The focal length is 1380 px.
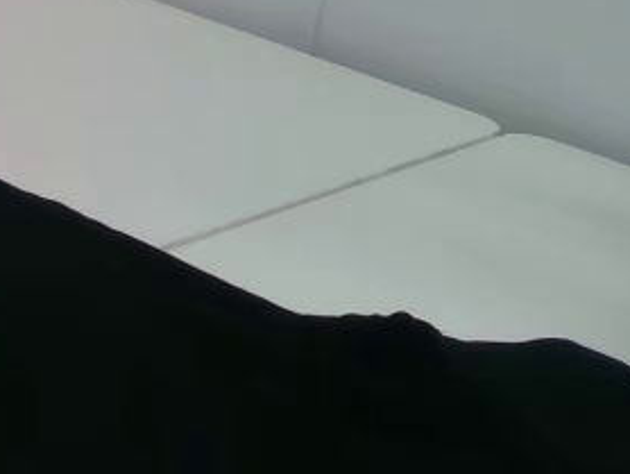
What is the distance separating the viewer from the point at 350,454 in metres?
0.483

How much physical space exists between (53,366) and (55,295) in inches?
2.35

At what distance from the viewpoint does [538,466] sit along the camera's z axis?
1.625ft

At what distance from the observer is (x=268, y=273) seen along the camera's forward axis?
63.0 centimetres

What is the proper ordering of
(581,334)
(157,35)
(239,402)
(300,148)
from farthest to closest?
1. (157,35)
2. (300,148)
3. (581,334)
4. (239,402)

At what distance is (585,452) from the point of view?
0.511 meters

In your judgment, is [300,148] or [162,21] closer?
[300,148]

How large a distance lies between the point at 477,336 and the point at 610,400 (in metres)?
0.074

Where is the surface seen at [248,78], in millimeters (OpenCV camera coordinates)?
(-45, -107, 930)

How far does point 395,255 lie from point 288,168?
0.380 feet

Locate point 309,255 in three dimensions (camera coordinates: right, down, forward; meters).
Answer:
(-0.003, 0.009, 0.660)

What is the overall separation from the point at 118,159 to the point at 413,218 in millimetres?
158

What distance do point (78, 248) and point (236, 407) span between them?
0.468 ft

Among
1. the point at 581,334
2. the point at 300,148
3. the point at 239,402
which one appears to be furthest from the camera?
the point at 300,148

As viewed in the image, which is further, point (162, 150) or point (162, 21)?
point (162, 21)

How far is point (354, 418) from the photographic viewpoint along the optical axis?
0.508 meters

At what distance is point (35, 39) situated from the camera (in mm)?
912

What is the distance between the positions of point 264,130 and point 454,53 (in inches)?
8.45

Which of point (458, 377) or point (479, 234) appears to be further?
point (479, 234)

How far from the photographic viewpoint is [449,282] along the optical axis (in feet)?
2.179

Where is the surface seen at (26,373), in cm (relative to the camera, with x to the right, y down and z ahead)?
(-10.1, 4.7, 50.1)

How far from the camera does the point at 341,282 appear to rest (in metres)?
0.638

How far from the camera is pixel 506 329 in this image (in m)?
0.621
